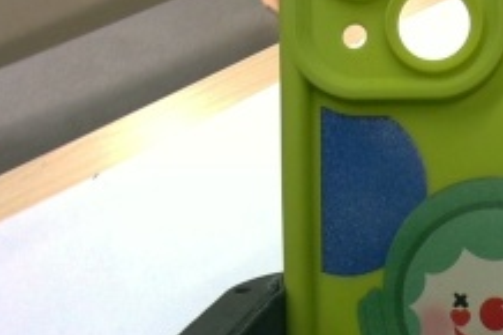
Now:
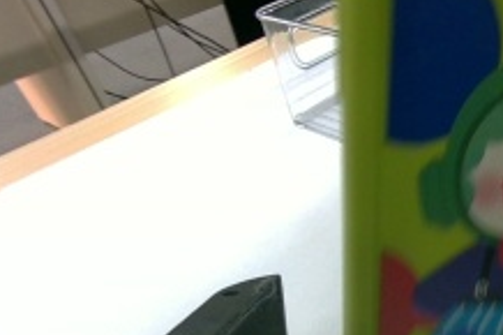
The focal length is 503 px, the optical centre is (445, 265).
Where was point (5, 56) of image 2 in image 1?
out of view
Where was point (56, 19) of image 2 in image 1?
out of view
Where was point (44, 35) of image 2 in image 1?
out of view
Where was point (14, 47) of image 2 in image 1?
out of view
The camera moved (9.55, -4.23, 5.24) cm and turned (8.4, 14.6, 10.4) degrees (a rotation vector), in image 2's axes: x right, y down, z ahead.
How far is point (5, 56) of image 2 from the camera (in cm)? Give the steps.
Same point in image 1: out of view, so can't triangulate
Depth by eye ≈ 124.3 cm
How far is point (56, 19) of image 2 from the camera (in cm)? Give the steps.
Same point in image 1: out of view, so can't triangulate
Depth by eye ≈ 127.7 cm
